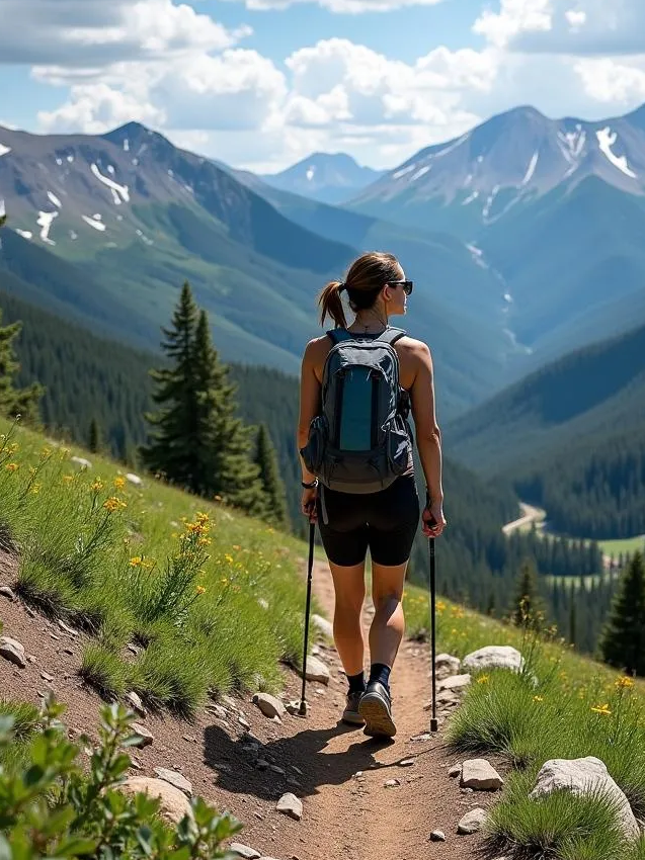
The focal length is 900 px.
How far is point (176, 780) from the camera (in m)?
5.312
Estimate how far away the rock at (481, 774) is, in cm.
606.6
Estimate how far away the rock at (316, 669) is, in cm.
906.2
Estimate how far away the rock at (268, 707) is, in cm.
744.1
